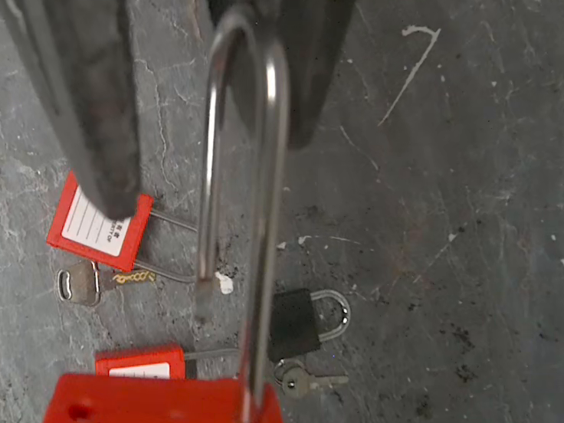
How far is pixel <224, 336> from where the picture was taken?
approx. 28.6cm

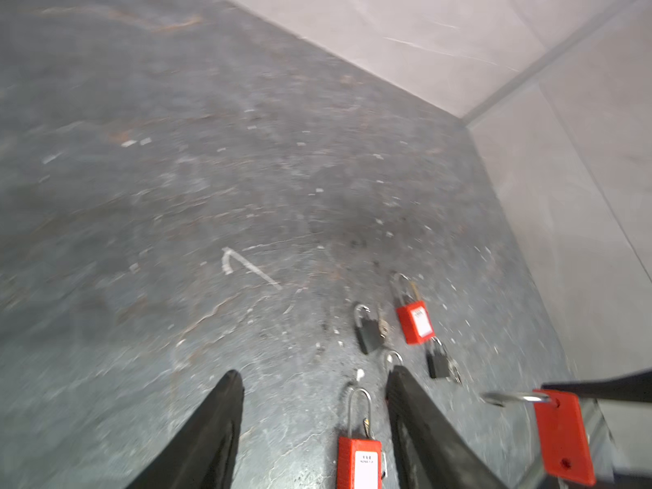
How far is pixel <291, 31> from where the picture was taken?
approx. 46.0cm

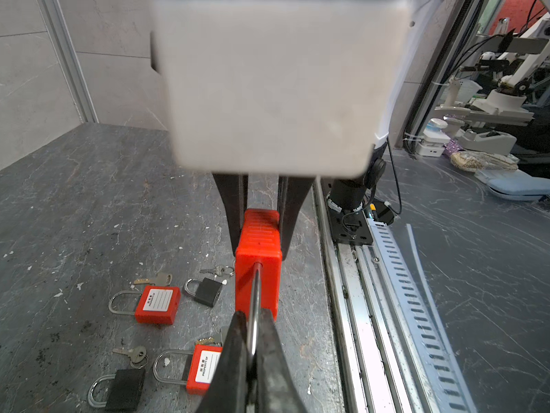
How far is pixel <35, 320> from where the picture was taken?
approx. 26.7cm

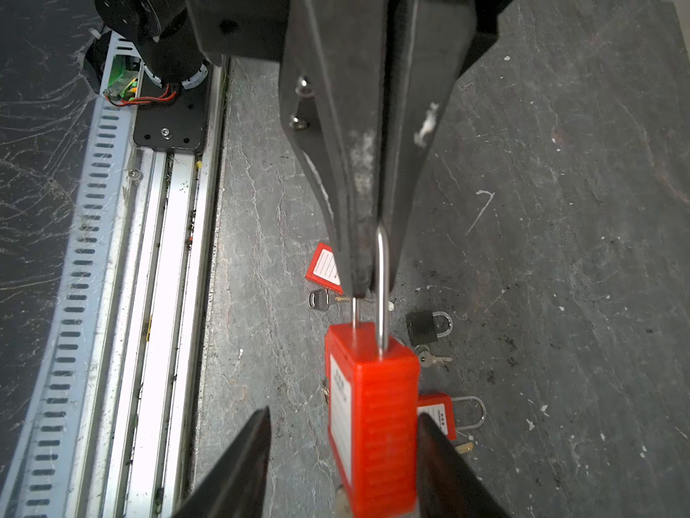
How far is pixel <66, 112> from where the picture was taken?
approx. 31.1cm

